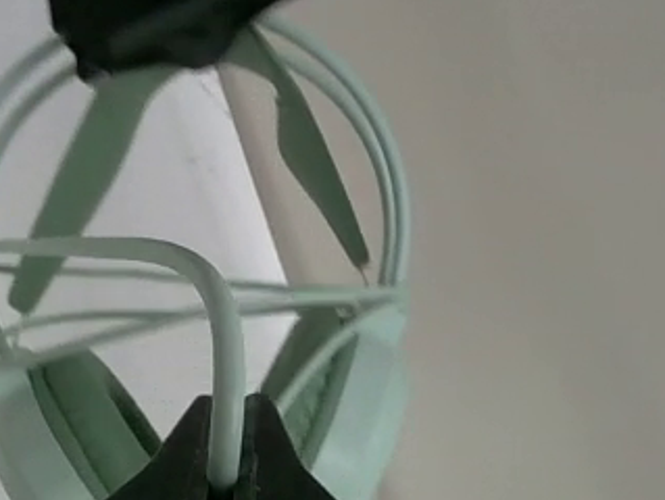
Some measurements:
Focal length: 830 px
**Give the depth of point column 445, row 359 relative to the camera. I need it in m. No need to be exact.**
0.69 m

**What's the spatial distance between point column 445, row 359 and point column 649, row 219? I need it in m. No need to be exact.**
0.20 m

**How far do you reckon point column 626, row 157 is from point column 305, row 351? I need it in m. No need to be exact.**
0.33 m

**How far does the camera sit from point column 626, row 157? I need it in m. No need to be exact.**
0.57 m

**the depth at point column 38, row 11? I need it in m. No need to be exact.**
0.71 m

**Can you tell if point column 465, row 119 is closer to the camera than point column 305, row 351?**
no

